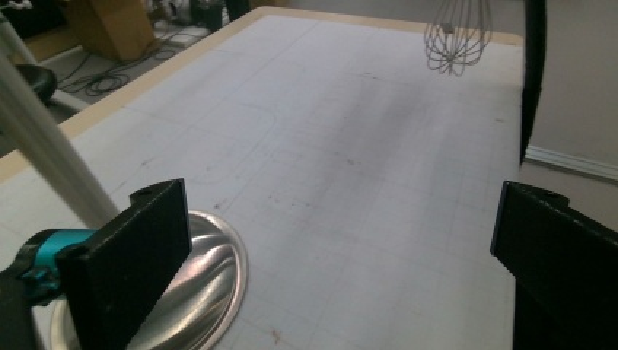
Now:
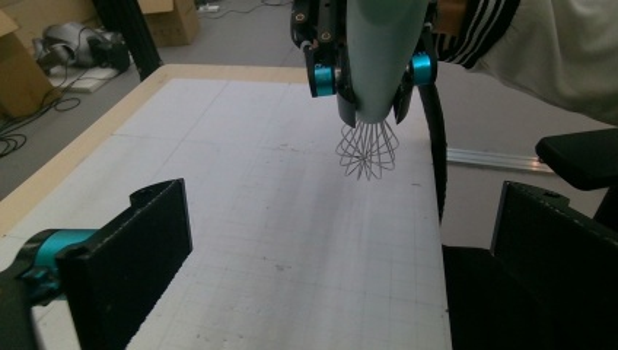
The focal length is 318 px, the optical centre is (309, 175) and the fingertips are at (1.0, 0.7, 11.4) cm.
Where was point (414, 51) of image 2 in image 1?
out of view
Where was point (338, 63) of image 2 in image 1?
out of view
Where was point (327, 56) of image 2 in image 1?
out of view
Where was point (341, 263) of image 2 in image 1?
[411, 168]
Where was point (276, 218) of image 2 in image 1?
[352, 125]
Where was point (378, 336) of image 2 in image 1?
[439, 227]
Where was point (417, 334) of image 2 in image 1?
[480, 234]
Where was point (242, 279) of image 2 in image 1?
[314, 164]
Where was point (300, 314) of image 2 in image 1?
[365, 198]
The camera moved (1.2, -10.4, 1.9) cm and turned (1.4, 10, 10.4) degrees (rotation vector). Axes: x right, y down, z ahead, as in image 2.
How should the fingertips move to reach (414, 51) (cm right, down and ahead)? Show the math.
Same point in image 1: out of view, so can't triangulate
Estimated depth ~ 11.1 cm
Right of the camera = (x - centre x) * depth / focal length = (414 - 309) * 11.1 / 318 = 3.7 cm
Down from the camera = (y - centre y) * depth / focal length = (51 - 175) * 11.1 / 318 = -4.3 cm
From the fingertips = (right, down, depth) - fingertips = (3.7, -4.3, 11.1) - (1.0, 0.7, 11.4) = (2.7, -5.0, -0.3) cm
Would closing now pinch that exact spot? no
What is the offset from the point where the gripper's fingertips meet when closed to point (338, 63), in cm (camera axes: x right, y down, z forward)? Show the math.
Same point in image 1: out of view, so can't triangulate
Estimated depth ~ 17.2 cm
Right of the camera = (x - centre x) * depth / focal length = (338 - 309) * 17.2 / 318 = 1.6 cm
Down from the camera = (y - centre y) * depth / focal length = (63 - 175) * 17.2 / 318 = -6.1 cm
From the fingertips = (right, down, depth) - fingertips = (1.6, -6.1, 17.2) - (1.0, 0.7, 11.4) = (0.6, -6.8, 5.8) cm
Would closing now pinch that exact spot? no
